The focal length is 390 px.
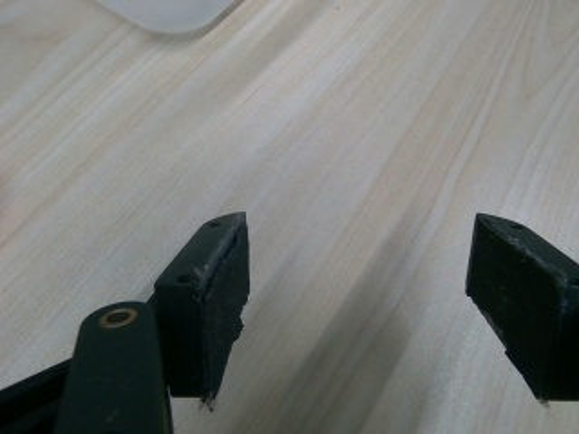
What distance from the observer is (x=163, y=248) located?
130mm

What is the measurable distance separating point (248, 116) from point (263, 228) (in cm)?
4.6

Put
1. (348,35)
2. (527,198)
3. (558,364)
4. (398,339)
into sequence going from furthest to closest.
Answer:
(348,35) > (527,198) > (398,339) > (558,364)

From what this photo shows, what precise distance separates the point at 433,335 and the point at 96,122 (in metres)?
0.138

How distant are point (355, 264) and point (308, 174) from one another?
1.46 inches

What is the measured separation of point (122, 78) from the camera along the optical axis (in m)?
0.155

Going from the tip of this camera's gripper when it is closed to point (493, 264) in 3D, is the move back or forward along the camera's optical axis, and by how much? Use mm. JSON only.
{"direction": "back", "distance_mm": 36}

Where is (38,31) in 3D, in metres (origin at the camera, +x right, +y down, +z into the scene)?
(-0.097, -0.072, 0.161)

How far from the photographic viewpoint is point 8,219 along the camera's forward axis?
13.2cm

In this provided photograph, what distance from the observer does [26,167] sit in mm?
139

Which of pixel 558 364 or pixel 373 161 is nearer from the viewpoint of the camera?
pixel 558 364

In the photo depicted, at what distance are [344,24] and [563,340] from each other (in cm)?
15.7

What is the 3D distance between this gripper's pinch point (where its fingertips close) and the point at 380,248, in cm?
2.5

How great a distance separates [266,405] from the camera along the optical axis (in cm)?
11.4

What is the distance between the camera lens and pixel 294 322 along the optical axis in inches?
4.84

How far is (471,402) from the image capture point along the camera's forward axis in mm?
115

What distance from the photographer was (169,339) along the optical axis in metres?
0.068

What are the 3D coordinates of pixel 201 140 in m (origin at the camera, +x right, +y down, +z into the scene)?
(-0.032, -0.028, 0.146)

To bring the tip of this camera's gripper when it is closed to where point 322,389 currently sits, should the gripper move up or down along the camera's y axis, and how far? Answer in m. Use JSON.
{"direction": "down", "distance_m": 0.044}

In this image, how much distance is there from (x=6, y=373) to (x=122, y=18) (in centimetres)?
13.4

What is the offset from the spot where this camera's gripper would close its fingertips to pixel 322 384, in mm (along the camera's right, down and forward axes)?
(-10, 42, 4)

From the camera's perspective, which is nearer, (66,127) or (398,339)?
(398,339)

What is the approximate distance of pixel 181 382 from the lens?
0.226 feet

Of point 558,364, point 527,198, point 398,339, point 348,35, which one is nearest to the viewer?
point 558,364

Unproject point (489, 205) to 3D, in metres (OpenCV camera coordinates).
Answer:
(0.076, -0.004, 0.142)

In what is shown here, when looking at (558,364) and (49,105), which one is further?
(49,105)

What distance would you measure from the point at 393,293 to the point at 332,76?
0.092 metres
